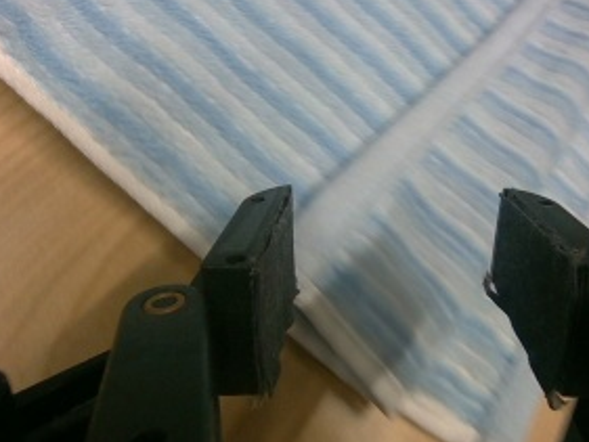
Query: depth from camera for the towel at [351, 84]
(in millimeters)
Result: 157
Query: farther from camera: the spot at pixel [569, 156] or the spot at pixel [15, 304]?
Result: spot at pixel [569, 156]
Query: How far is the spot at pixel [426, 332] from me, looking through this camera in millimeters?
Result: 124
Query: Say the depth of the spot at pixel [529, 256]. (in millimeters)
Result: 84
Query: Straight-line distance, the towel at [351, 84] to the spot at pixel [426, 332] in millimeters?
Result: 87
